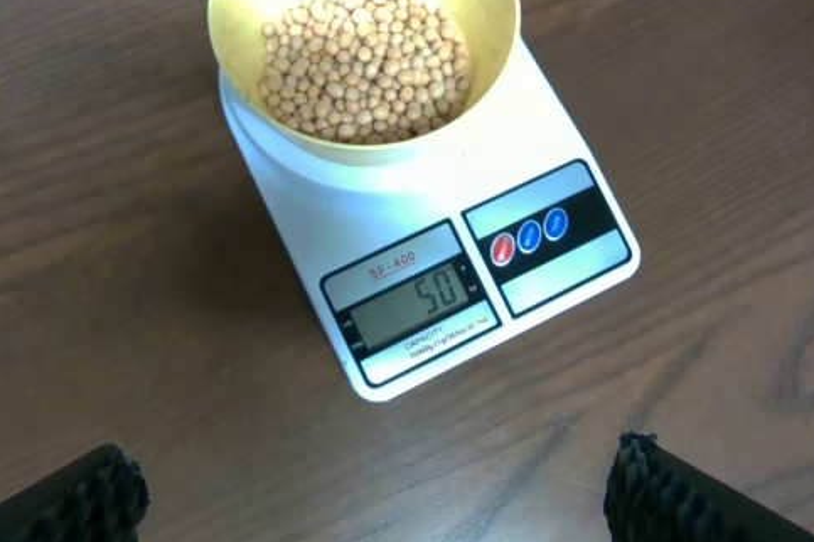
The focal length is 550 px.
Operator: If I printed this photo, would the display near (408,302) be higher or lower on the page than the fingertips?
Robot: higher
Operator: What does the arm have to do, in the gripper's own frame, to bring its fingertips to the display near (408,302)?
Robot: right: 1.4 cm / down: 4.4 cm / forward: 14.9 cm
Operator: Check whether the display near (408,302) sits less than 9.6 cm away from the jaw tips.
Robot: no
